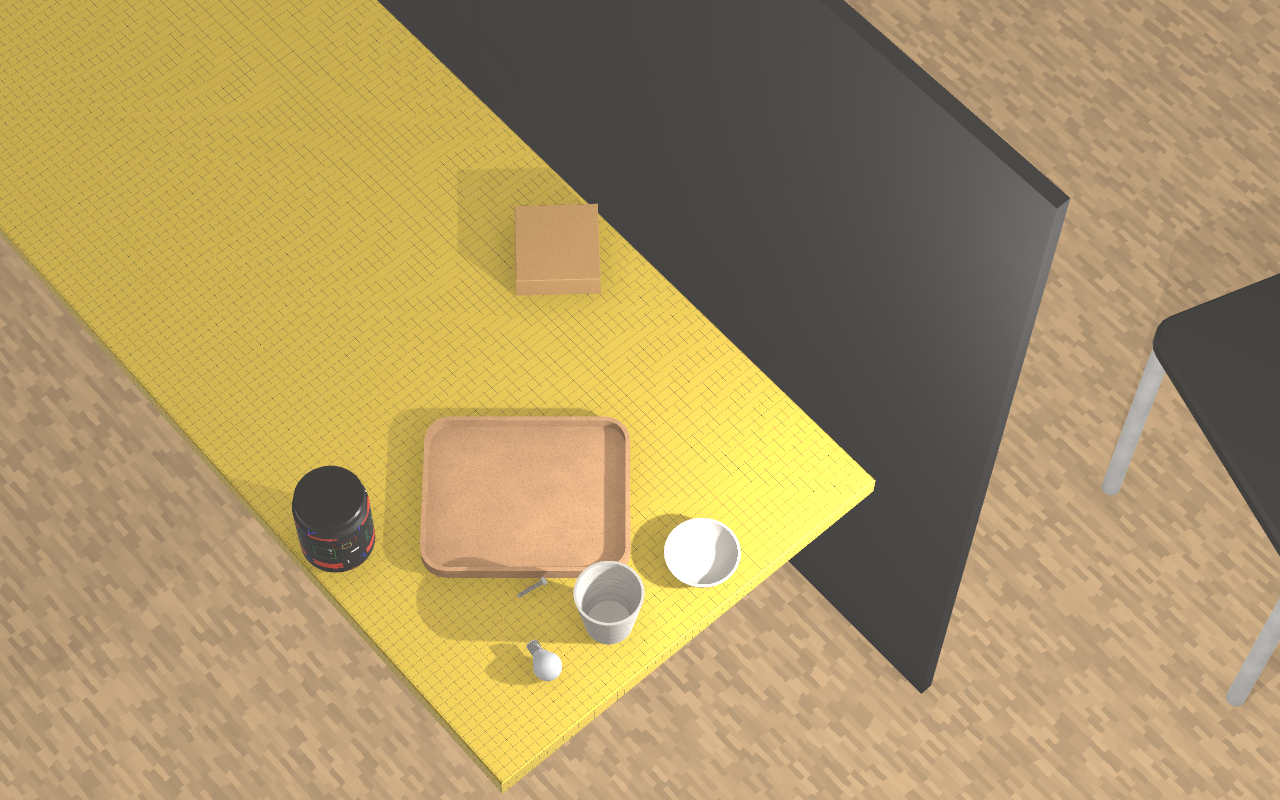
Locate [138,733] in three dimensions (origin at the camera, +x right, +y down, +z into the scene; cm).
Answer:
(-73.1, 48.6, 372.5)

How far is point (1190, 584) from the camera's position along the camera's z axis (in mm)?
3859

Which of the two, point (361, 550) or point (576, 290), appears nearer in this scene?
point (361, 550)

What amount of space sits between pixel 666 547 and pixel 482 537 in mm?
206

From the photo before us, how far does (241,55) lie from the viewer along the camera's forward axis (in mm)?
3158

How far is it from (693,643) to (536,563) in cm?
101.5

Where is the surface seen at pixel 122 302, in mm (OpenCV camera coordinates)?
(-605, -114, 2985)

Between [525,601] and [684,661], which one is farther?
[684,661]

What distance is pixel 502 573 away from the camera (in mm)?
2809

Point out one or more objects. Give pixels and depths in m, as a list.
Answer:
- box (557,249): 2.987 m
- cup (609,600): 2.802 m

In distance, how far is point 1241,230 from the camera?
4167 millimetres

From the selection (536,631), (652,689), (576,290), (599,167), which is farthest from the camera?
(652,689)

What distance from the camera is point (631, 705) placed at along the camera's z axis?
3.75 meters

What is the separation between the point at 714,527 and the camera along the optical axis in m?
2.83

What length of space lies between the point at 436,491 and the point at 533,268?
0.30m

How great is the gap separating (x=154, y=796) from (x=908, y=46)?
177.3 cm

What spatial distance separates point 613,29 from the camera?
3.21 meters

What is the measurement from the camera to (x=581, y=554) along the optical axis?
2830mm
